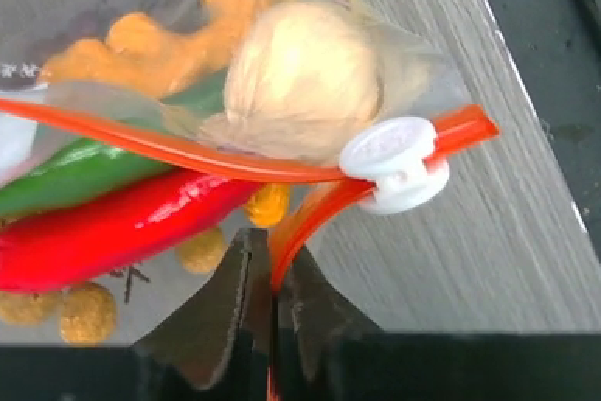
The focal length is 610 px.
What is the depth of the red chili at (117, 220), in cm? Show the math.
True size ~ 2.4 cm
Opposite edges: (109, 193), (131, 264)
Size in the image = sqrt((131 - 109)**2 + (264 - 193)**2) = 74 px
Depth = focal length * true size / size in the image = 610 * 2.4 / 74 = 19.8 cm
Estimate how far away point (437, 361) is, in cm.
3.4
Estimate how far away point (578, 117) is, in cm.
31.0
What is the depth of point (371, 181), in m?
0.11
